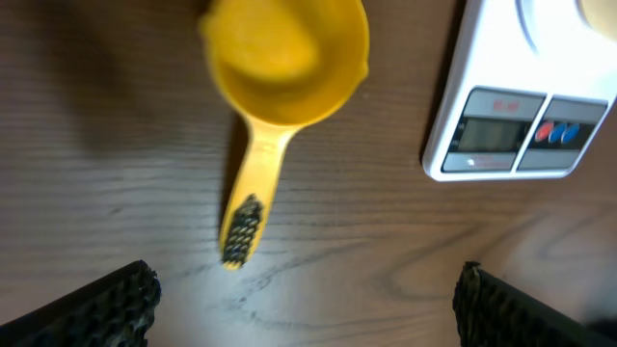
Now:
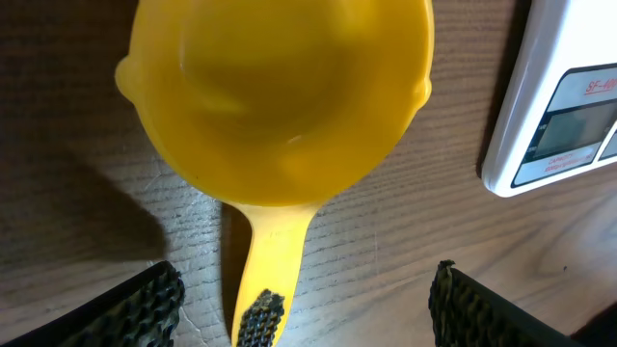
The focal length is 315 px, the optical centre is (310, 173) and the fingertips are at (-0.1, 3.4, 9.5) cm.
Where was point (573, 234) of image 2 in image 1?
[509, 244]
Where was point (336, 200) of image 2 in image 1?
[309, 153]
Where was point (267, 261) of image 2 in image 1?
[256, 167]
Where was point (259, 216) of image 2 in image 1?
[255, 127]
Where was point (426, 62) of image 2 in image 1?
[364, 49]
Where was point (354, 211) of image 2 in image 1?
[321, 165]
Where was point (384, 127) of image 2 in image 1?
[340, 86]
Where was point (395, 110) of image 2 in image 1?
[347, 82]
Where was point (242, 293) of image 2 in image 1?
[235, 192]
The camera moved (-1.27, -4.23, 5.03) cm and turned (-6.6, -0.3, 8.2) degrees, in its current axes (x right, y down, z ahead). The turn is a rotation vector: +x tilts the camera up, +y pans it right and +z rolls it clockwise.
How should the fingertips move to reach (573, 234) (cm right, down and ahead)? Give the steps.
Match in image 1: (509, 244)
Lens distortion: small
Corrected for the turn = (509, 244) rotated by (6.6, 0.3, -8.2) degrees = (514, 178)
Parallax in x = 514 - 573 = -59 px
Pixels from centre = 514 - 310 = 204 px
Depth = (focal length × move right - pixels from centre × move ahead) / parallax = (315 × (-1.27) - 204 × 5.03) / (-59) = (-400.05 - 1026.12) / (-59) = -1426.17 / (-59) = 24.2 cm
Right of the camera ≈ 20.5 cm
Down from the camera ≈ 4.8 cm
Offset = (right, down, depth) - fingertips = (20.5, 4.8, 24.2) - (-0.1, 3.4, 9.5) = (20.6, 1.4, 14.7) cm
Between the fingers? no
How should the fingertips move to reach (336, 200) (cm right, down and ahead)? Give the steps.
Match in image 1: (309, 153)
Lens distortion: small
Corrected for the turn = (309, 153) rotated by (6.6, 0.3, -8.2) degrees = (305, 116)
Parallax in y = 116 - 200 = -84 px
Pixels from centre = 116 - 173 = -57 px
Depth = (focal length × move down - pixels from centre × move ahead) / parallax = (315 × (-4.23) - (-57) × 5.03) / (-84) = (-1332.45 - (-286.71)) / (-84) = -1045.74 / (-84) = 12.4 cm
Right of the camera = (x - centre x) × depth / focal length = (336 - 310) × 12.4 / 315 = 1.0 cm
Down from the camera = (y - centre y) × depth / focal length = (200 - 173) × 12.4 / 315 = 1.1 cm
Offset = (right, down, depth) - fingertips = (1.0, 1.1, 12.4) - (-0.1, 3.4, 9.5) = (1.1, -2.3, 2.9) cm
Between the fingers? no
